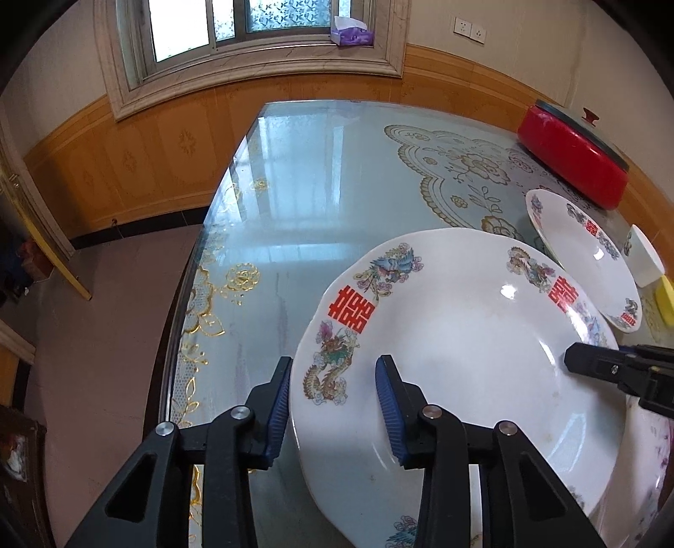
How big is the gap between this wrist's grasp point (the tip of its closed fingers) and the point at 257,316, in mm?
60

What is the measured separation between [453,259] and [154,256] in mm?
1598

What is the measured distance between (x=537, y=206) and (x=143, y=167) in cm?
159.6

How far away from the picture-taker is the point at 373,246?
7.72 inches

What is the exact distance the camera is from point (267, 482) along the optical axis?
104mm

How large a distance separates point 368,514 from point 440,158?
14.94 inches

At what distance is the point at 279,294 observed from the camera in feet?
0.552

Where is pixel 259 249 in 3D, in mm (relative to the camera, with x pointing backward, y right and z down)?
(-190, -59, -34)

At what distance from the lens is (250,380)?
135 mm

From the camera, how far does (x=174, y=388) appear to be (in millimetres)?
126

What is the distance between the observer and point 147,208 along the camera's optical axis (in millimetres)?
1206

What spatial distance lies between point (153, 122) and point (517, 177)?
142.4 cm

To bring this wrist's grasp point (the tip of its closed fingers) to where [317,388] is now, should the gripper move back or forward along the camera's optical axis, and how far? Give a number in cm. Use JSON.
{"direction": "back", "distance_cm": 2.8}

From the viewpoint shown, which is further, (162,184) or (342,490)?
(162,184)

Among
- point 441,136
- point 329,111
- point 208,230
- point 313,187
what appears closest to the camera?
point 208,230

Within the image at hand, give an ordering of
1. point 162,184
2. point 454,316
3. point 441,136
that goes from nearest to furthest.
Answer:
1. point 454,316
2. point 441,136
3. point 162,184

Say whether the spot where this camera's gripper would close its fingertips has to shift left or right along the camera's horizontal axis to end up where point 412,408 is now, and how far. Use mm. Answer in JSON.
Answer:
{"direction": "right", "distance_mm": 26}

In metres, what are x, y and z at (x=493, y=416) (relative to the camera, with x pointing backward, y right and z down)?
(-0.113, 0.087, 0.068)

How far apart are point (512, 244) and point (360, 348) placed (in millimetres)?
127

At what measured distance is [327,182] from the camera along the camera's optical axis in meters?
0.246

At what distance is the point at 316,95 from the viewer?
2.908 ft

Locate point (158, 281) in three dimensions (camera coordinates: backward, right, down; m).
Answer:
(-1.154, -0.953, -0.064)

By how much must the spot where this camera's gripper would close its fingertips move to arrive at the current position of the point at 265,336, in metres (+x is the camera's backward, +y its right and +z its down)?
(-0.020, -0.042, -0.009)

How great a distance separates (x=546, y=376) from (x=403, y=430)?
0.404ft

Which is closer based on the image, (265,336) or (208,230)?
(265,336)

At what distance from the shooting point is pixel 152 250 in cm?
127.5

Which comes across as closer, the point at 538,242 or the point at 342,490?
the point at 342,490
